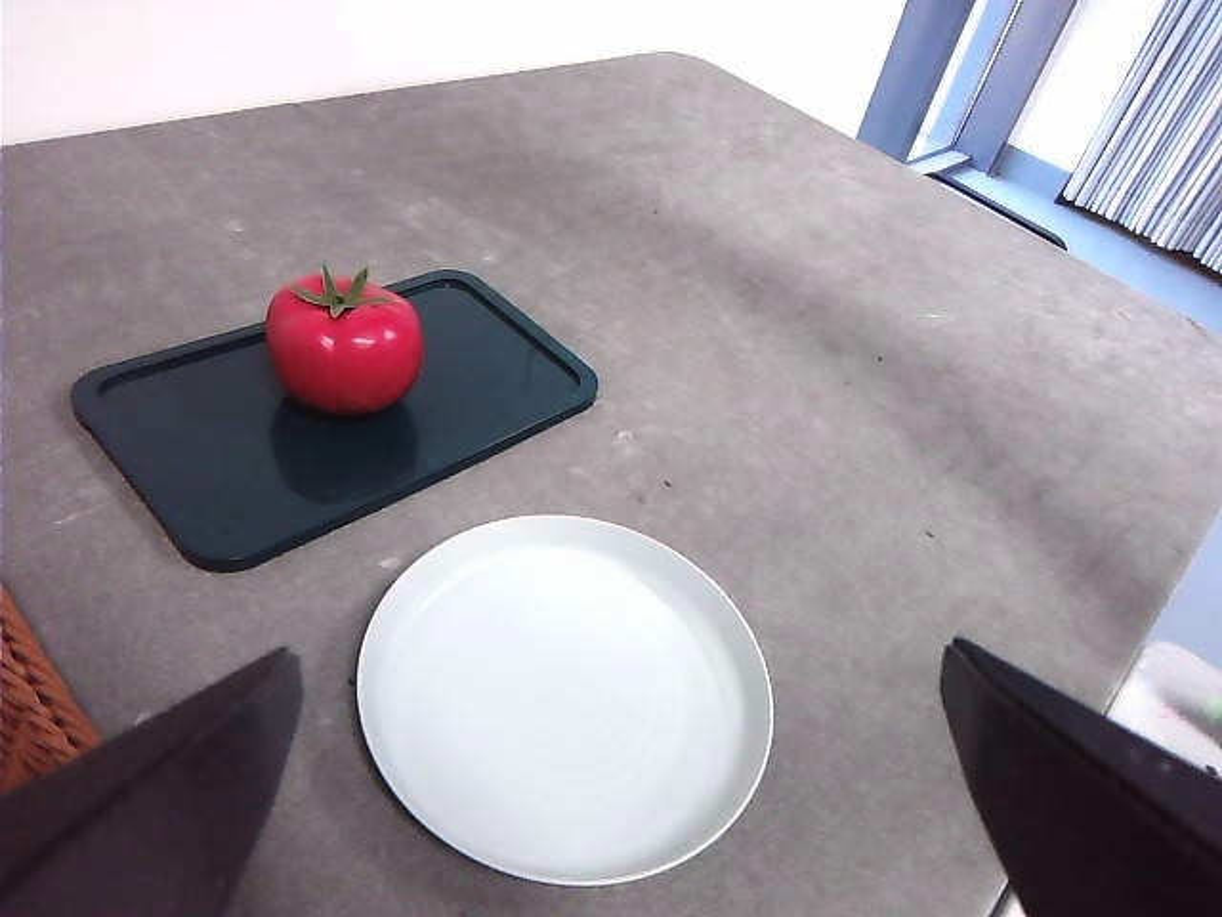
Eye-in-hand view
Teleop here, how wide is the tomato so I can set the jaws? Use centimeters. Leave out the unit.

8.2

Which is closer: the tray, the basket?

basket

